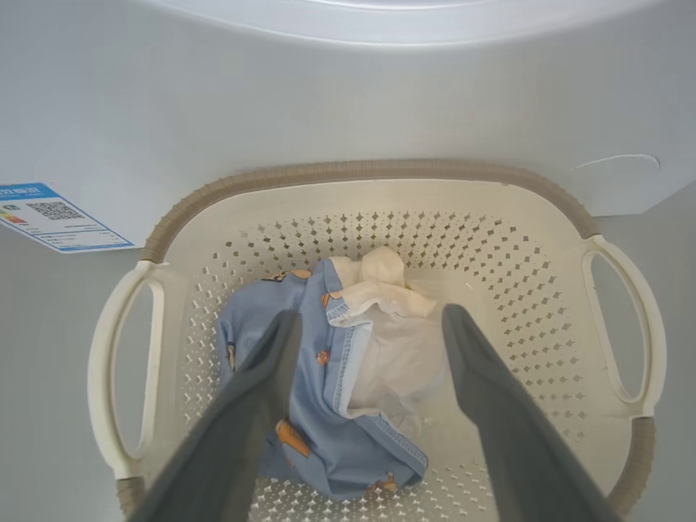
[request] the depth at the spot at pixel 307,441? (Unit: cm)
[reply] 23 cm
[request] Let me know the depth of the spot at pixel 155,456. (Unit: cm)
[reply] 20 cm
[request] Work out how far the spot at pixel 156,452 is from the camera's viewpoint. (Unit: cm)
[reply] 20 cm
[request] between the spot at pixel 537,148 and the spot at pixel 646,21 which is further from camera
[reply] the spot at pixel 537,148
[request] how far is it the spot at pixel 156,452 to the spot at pixel 537,148
(Unit: cm)
[reply] 31 cm
[request] hey which is further back, the spot at pixel 208,47 or the spot at pixel 472,141
[reply] the spot at pixel 472,141
[request] Can you measure the spot at pixel 208,47 to the spot at pixel 472,141? (Unit: cm)
[reply] 17 cm
